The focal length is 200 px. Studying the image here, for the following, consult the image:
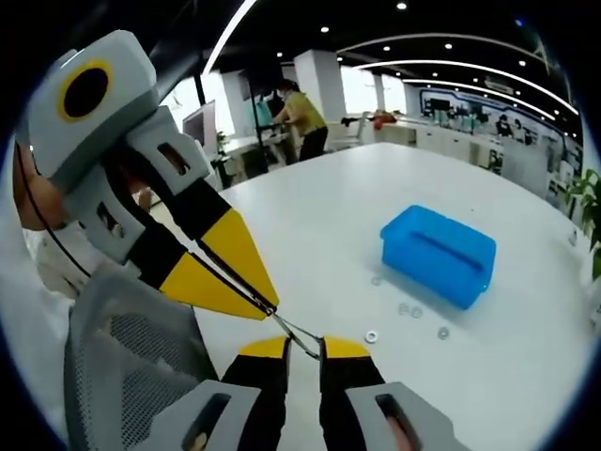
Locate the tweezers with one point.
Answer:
(282, 320)

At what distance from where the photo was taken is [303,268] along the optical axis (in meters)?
0.301

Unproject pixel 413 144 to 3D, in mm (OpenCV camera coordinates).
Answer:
(2128, -1851, 3107)

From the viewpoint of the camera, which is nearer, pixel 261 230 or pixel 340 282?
pixel 340 282

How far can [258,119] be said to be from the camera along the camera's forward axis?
155.0cm

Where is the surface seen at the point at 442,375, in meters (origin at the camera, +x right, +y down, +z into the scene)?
(0.146, 0.142, 0.134)

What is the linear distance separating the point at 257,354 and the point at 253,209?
45.0 centimetres

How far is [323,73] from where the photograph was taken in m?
2.998

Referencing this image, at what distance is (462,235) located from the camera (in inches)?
9.71

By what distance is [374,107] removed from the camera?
14.606ft

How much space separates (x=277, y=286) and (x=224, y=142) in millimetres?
3315

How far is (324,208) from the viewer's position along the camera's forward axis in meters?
0.444

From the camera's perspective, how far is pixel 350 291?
0.252m

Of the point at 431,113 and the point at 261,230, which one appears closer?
the point at 261,230

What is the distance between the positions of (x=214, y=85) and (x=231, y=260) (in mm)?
5004

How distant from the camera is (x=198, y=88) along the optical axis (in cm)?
59.9

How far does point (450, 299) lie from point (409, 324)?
7.0 cm

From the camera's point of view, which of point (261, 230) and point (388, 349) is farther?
point (261, 230)
